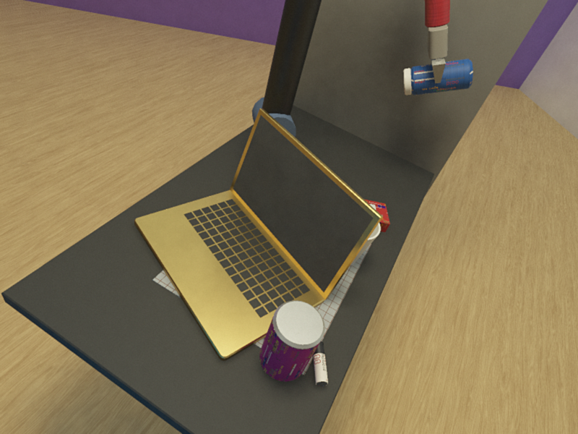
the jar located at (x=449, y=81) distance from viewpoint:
82.6 centimeters
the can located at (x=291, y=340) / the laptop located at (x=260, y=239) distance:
28.2 centimeters
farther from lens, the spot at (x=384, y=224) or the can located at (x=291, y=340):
The spot at (x=384, y=224)
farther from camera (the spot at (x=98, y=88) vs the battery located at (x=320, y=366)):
The spot at (x=98, y=88)
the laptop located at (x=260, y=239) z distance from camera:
75.6 centimeters
